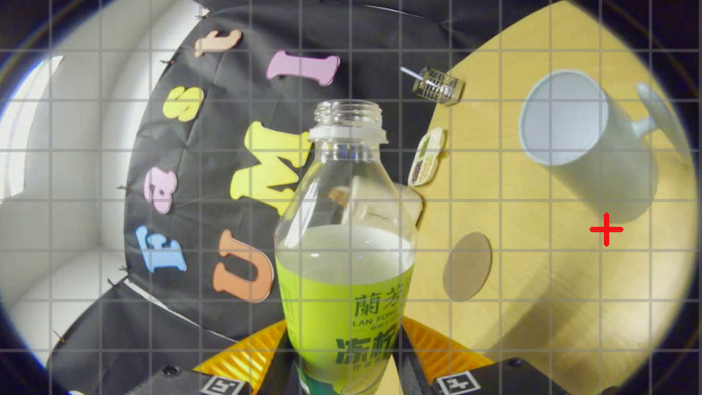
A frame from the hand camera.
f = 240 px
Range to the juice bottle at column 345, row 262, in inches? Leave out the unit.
3.0
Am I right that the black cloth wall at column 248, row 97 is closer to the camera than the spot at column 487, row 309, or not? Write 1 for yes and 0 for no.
0
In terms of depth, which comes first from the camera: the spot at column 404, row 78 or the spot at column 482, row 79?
spot at column 482, row 79
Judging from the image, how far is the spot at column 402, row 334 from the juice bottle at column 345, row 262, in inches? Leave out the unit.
2.6
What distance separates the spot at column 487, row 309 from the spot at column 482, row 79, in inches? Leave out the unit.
21.5
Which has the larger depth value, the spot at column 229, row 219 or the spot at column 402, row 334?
spot at column 229, row 219
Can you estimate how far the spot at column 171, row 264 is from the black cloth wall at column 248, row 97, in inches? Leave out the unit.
37.1
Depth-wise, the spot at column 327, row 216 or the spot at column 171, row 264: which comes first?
spot at column 327, row 216
